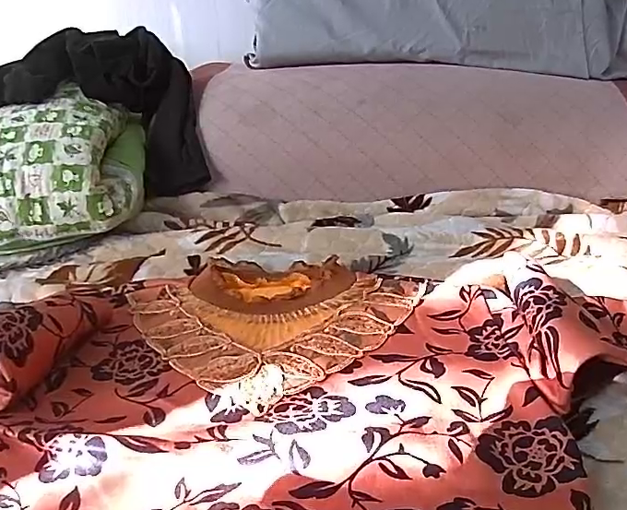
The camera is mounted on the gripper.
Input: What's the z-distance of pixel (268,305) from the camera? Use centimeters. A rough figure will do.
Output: Approx. 53 centimetres
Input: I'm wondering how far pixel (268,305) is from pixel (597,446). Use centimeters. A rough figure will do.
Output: Approx. 32 centimetres
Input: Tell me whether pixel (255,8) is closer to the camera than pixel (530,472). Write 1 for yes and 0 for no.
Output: 0
